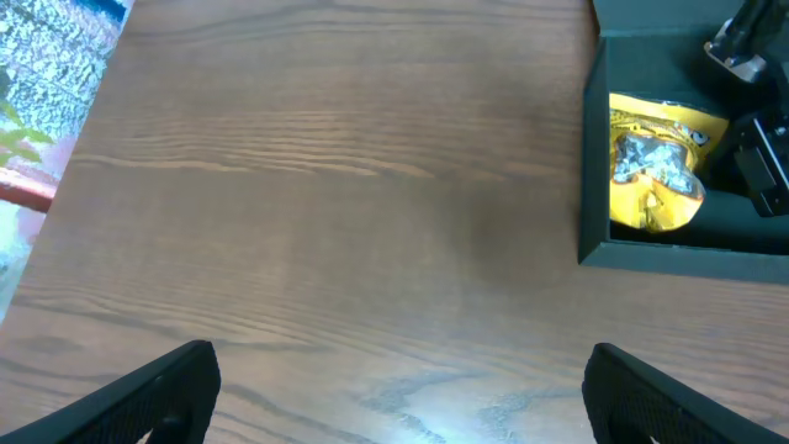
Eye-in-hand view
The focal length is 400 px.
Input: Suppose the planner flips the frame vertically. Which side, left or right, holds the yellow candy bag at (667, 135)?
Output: Right
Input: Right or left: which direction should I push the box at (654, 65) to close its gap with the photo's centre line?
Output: Left
